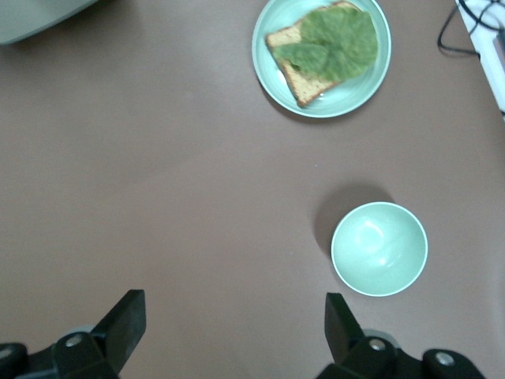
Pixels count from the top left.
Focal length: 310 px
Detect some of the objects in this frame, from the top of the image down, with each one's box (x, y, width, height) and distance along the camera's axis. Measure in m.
- mint green plate: [252, 0, 139, 118], 0.462 m
- bread slice: [265, 0, 96, 107], 0.446 m
- green lettuce leaf: [274, 7, 104, 74], 0.435 m
- mint green bowl: [331, 202, 97, 95], 0.473 m

